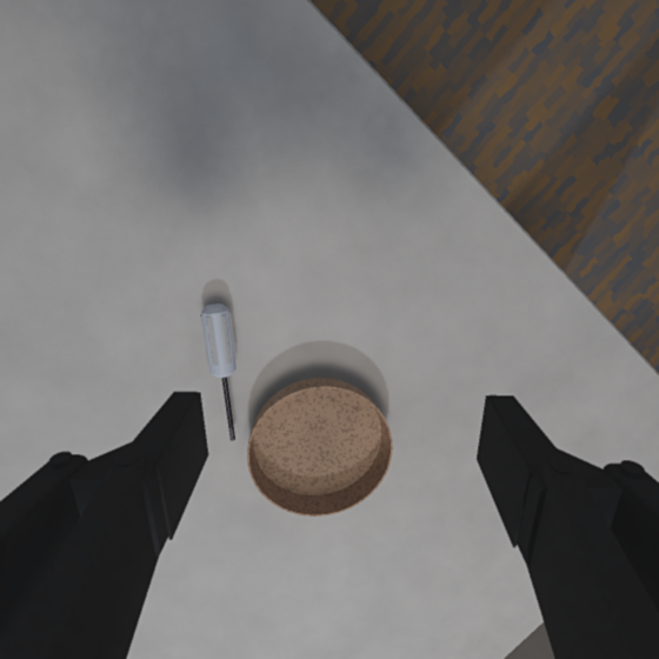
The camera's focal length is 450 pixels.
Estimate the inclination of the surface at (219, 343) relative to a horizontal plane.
8 deg

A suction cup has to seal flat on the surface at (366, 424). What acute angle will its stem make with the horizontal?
90 deg

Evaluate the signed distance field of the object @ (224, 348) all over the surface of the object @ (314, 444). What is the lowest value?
1.0 centimeters

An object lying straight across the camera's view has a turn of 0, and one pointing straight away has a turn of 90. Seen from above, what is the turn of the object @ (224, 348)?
86 deg

